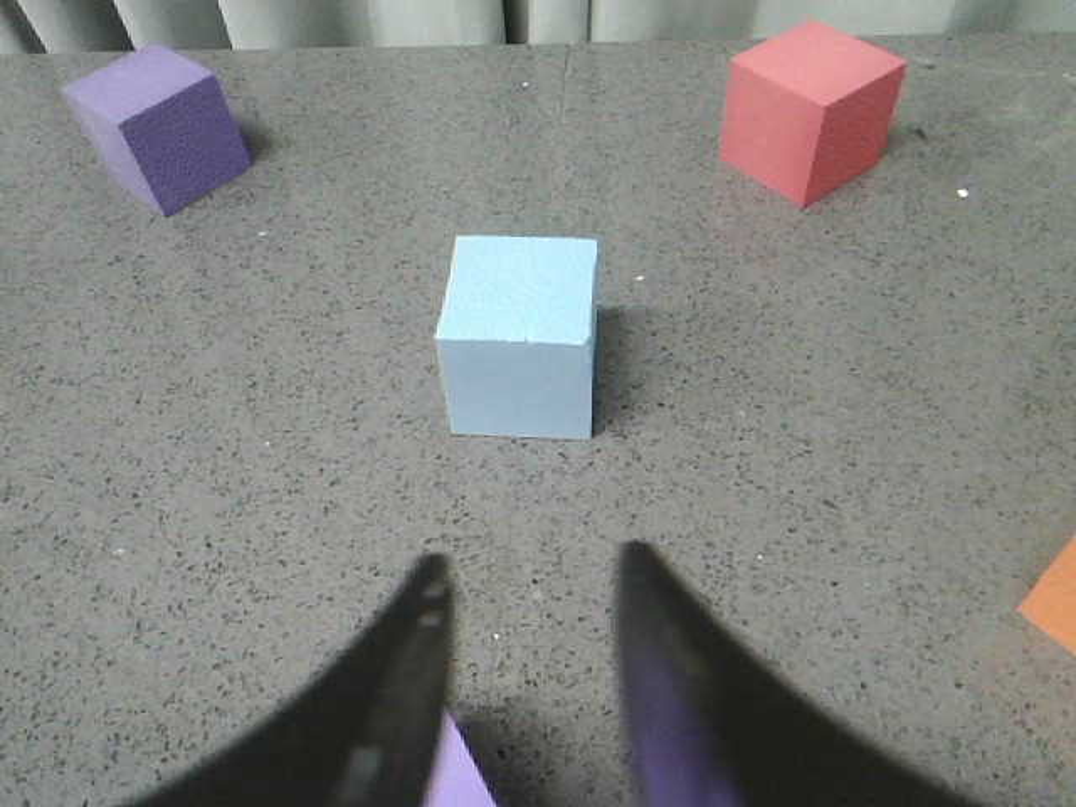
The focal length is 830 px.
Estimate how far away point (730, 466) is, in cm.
33.5
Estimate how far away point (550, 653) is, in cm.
29.1
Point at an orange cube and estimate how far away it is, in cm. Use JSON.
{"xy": [1048, 606], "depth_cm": 27.6}
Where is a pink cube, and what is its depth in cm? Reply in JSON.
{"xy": [812, 93], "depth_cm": 39.5}
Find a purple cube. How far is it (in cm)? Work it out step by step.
Pixel: (155, 116)
Opposite edges: (103, 158), (221, 90)
Size in pixels = √((221 - 103)² + (158 - 90)²) = 136 px
Physical size ≈ 7.7 cm
Distance from the camera = focal length · physical size / size in pixels = 830 · 7.7 / 136 = 47.0 cm
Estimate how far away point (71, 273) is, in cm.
43.7
